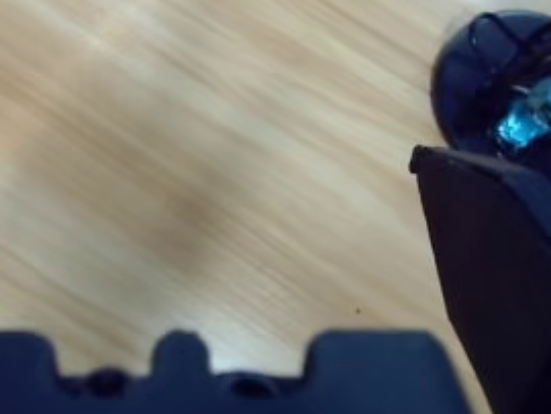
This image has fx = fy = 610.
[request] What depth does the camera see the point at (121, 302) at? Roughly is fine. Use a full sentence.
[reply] The point at (121, 302) lies at roughly 31 cm from the camera.
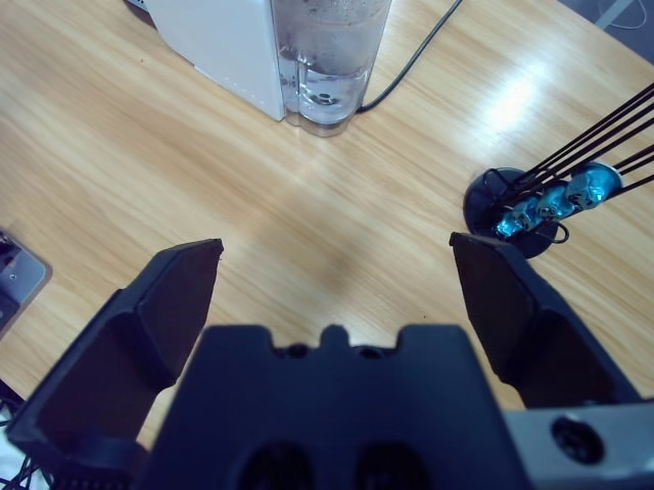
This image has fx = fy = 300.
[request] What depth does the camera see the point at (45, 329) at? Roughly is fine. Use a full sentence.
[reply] The point at (45, 329) lies at roughly 29 cm from the camera.
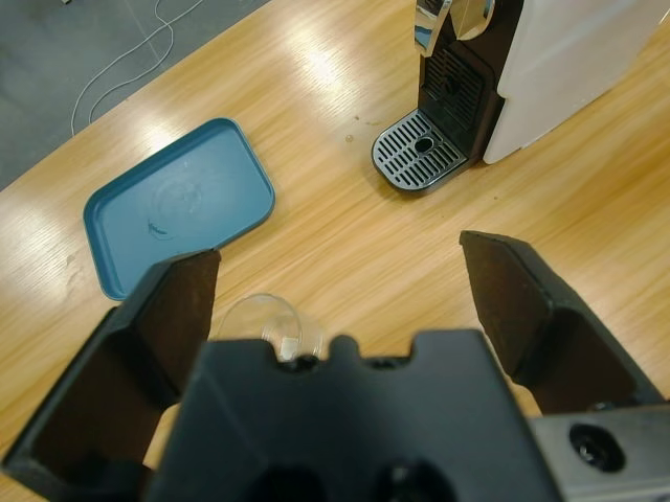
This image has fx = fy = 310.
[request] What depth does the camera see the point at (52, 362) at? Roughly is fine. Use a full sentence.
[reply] The point at (52, 362) lies at roughly 37 cm from the camera.
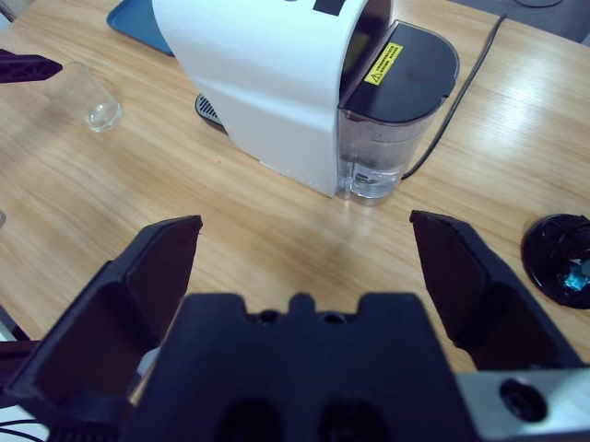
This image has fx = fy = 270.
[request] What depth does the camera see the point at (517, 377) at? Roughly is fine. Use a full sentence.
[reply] The point at (517, 377) lies at roughly 5 cm from the camera.
